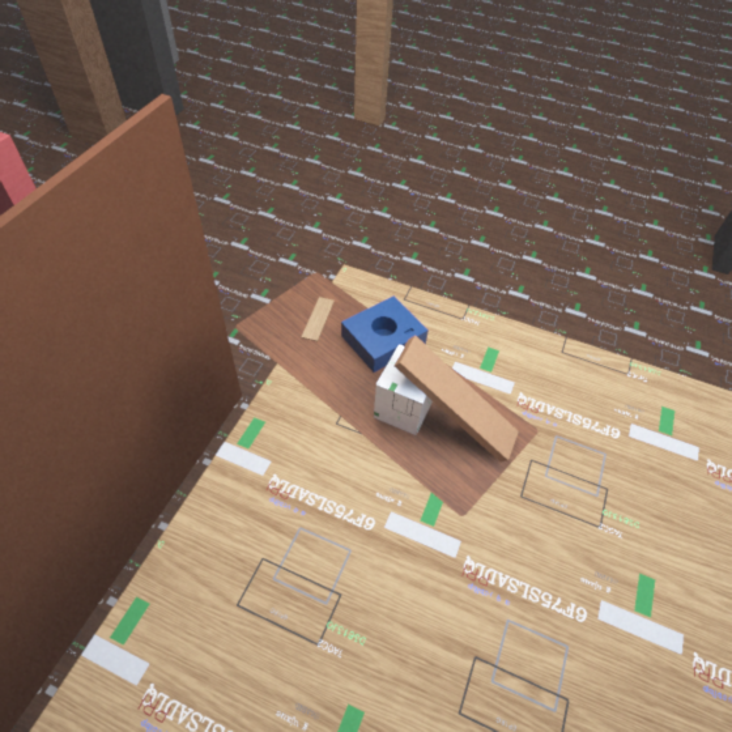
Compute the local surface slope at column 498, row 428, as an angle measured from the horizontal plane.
34°
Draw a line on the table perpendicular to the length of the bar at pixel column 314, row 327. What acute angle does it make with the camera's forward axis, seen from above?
75°
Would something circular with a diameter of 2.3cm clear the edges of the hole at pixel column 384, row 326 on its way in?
yep
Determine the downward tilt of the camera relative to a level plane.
53°
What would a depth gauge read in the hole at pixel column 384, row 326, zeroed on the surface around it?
3.5cm
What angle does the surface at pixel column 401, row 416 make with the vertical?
0°
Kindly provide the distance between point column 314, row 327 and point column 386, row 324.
13.5cm
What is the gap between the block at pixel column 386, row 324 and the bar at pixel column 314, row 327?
3.8cm
